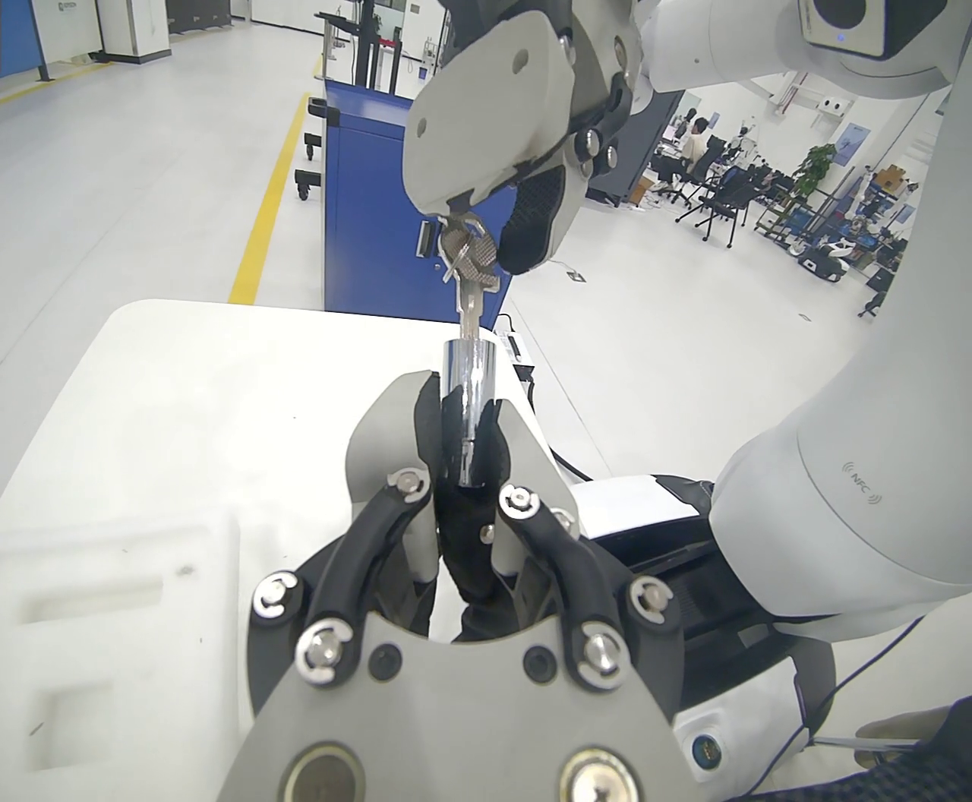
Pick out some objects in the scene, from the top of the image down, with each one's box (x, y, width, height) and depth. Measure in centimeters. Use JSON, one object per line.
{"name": "blue tool cabinet", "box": [323, 81, 192, 247], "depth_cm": 103.4}
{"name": "black office chair", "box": [659, 136, 67, 71], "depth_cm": 491.8}
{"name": "green potted plant", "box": [794, 144, 43, 55], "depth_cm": 458.2}
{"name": "black office chair", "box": [676, 172, 88, 76], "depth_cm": 439.6}

